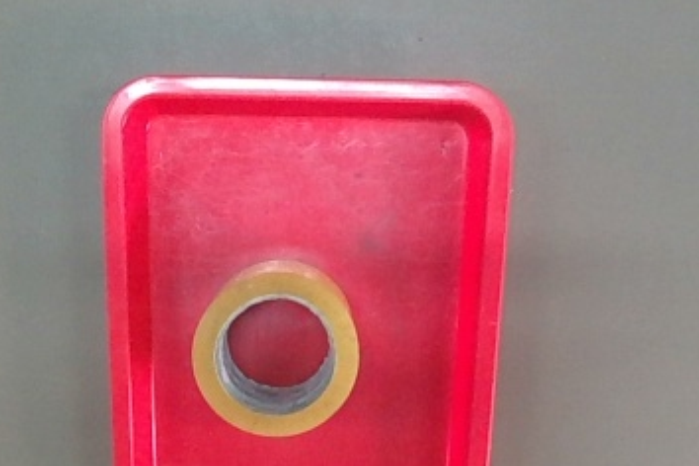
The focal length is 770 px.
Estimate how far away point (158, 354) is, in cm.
55.2
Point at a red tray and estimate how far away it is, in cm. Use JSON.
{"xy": [153, 218], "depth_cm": 53.1}
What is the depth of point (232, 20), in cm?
50.4
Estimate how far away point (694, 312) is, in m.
0.540
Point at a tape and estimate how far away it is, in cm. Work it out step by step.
Position in the image: (218, 372)
Edges: (217, 412), (338, 291)
Size in the image = √((338 − 217)² + (412 − 291)²) = 171 px
Physical size ≈ 11.3 cm
Depth = focal length × physical size / size in the image = 770 × 11.3 / 171 = 50.9 cm
